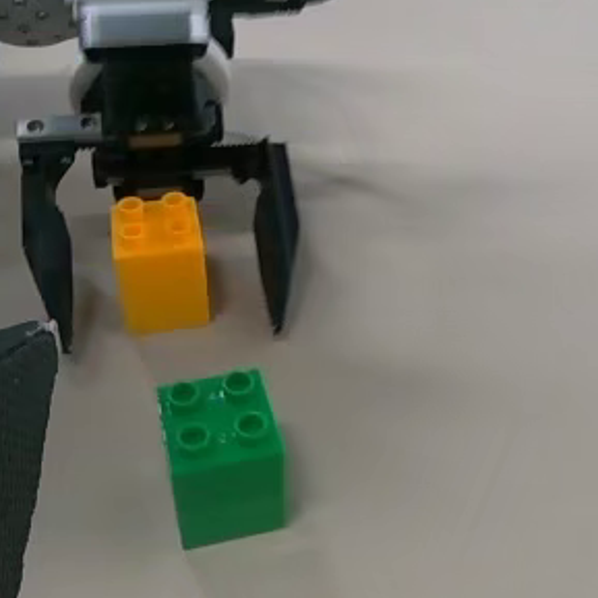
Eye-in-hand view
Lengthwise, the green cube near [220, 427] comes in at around two inches.
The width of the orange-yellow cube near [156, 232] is one inch.
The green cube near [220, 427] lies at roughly nine inches from the camera.
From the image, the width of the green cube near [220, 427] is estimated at one inch.
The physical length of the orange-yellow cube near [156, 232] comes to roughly two inches.
